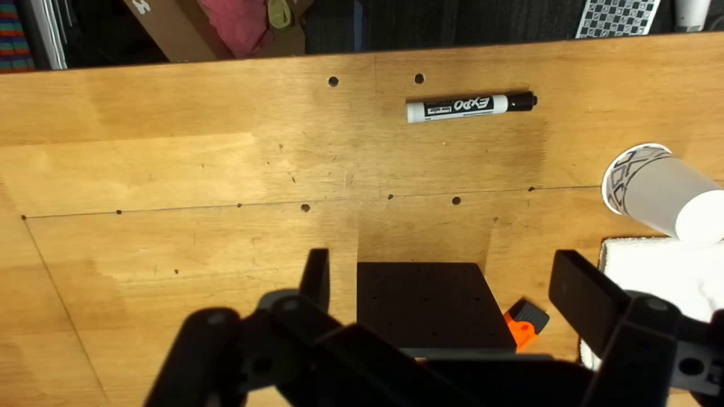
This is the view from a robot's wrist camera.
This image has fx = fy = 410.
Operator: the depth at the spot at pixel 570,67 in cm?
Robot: ~38.5 cm
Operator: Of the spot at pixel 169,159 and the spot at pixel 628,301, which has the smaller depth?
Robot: The spot at pixel 628,301
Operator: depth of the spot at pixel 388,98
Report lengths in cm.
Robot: ~39.6 cm
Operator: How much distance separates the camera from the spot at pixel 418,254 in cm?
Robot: ~46.4 cm
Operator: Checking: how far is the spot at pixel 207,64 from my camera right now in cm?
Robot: ~38.3 cm
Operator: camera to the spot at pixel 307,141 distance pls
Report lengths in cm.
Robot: ~41.3 cm
